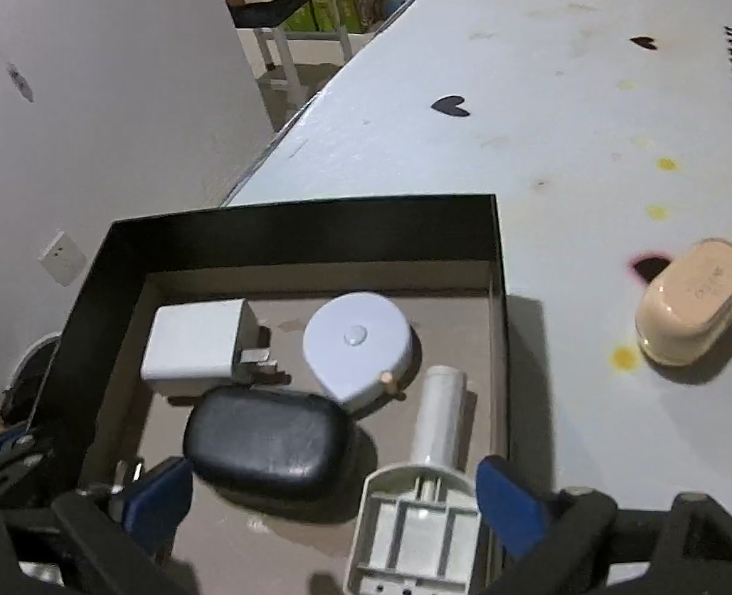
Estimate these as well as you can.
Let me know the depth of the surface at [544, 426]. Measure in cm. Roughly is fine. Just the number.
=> 23
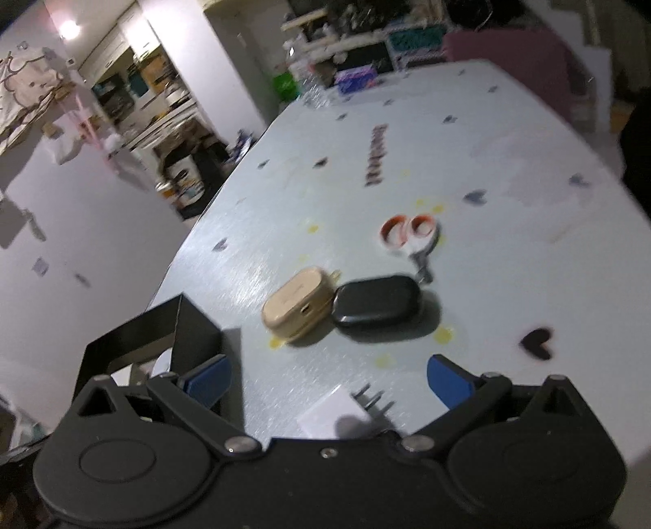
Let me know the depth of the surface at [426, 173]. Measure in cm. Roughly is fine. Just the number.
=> 37
